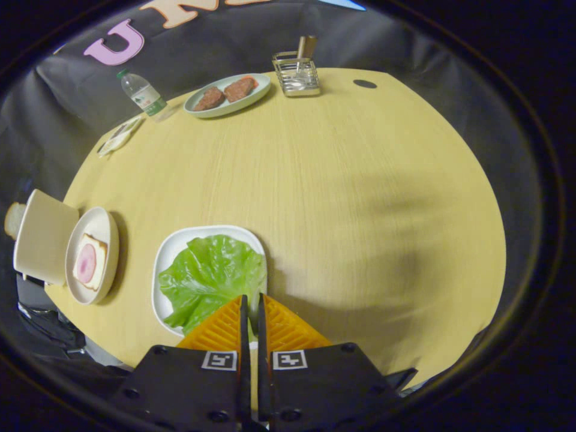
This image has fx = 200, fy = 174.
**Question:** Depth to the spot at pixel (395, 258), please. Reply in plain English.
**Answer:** The spot at pixel (395, 258) sits about 0.185 m away.

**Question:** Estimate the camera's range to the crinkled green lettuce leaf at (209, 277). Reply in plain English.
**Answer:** It's roughly 0.170 m from the lens.

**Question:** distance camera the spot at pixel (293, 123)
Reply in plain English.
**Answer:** The camera is 0.301 m from the spot at pixel (293, 123).

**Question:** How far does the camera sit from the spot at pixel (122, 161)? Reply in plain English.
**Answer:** It's roughly 0.354 m from the lens.

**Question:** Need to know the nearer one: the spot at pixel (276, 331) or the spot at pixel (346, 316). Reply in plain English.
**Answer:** I'd say the spot at pixel (276, 331).

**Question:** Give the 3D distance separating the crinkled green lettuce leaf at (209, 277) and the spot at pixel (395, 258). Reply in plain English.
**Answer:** That's roughly 0.193 m.

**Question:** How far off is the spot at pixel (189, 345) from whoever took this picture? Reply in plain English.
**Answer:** Approximately 0.069 m.

